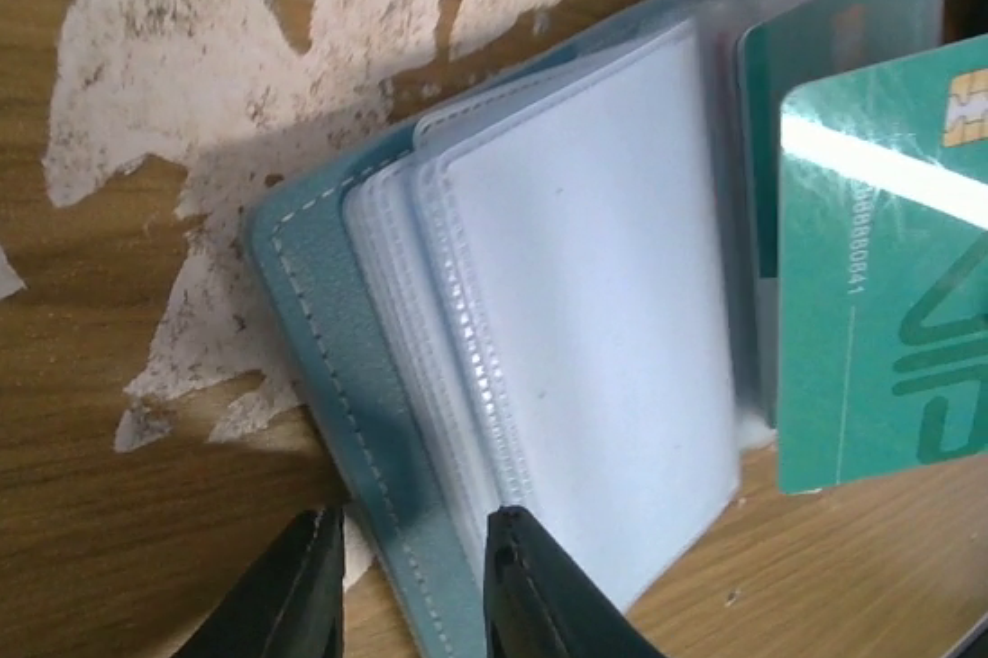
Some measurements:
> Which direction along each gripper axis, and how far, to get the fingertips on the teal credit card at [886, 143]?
7.2 cm to the right; 4.7 cm up; 3.6 cm forward
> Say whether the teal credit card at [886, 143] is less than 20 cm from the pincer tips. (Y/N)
Y
